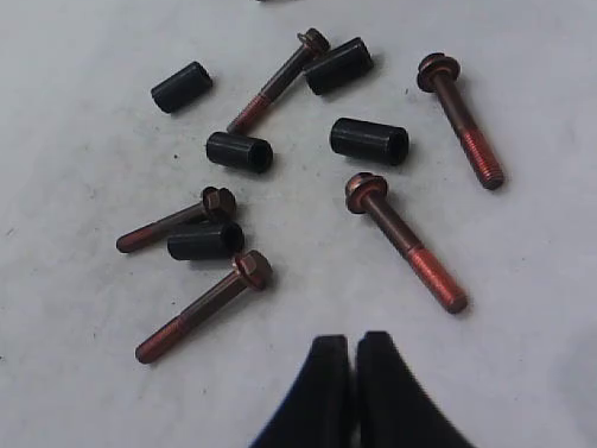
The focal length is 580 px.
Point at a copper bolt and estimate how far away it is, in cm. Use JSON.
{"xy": [253, 271], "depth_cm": 24.6}
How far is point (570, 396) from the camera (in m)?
0.183
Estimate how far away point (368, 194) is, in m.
0.248
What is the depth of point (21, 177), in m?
0.402
